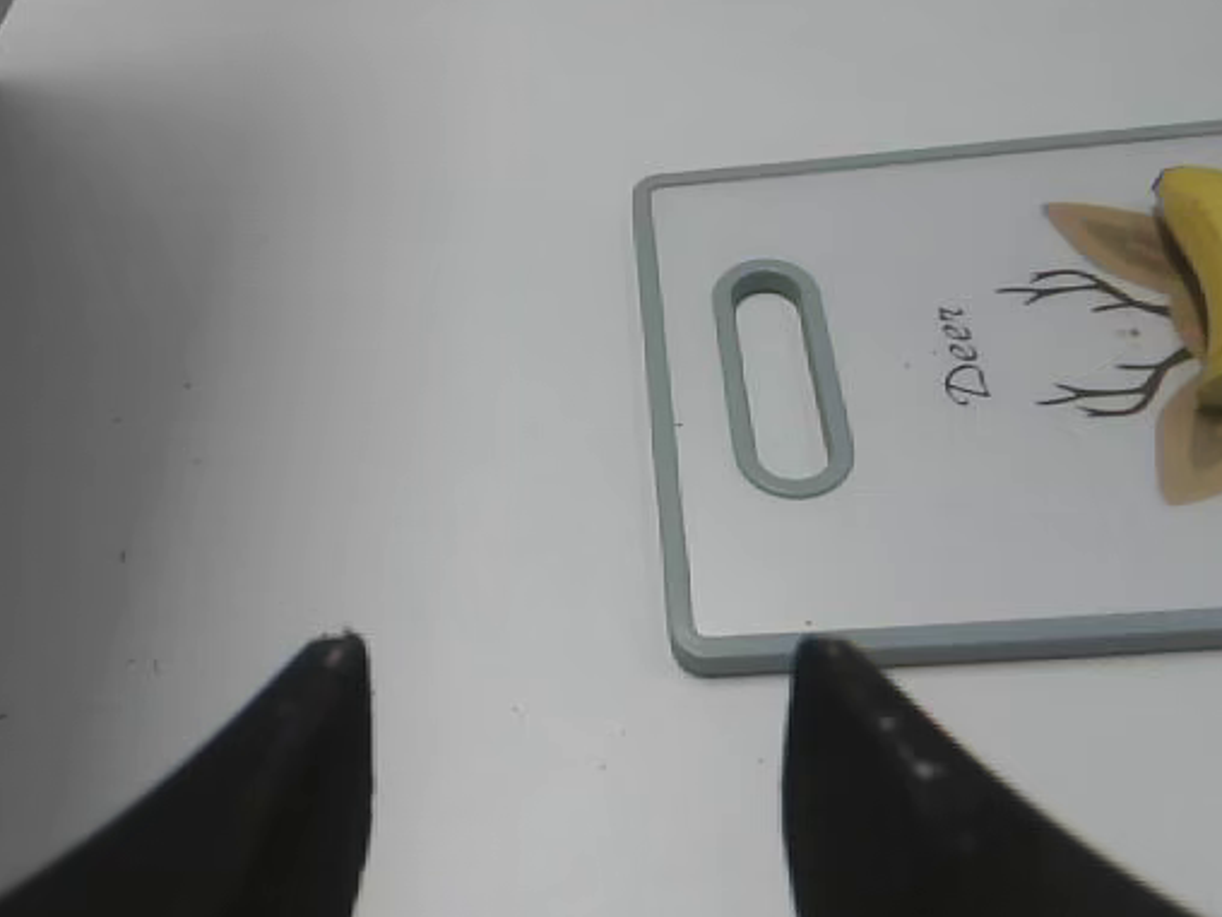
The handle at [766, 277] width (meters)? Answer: 0.040 meters
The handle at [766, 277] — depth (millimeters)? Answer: 451 millimeters
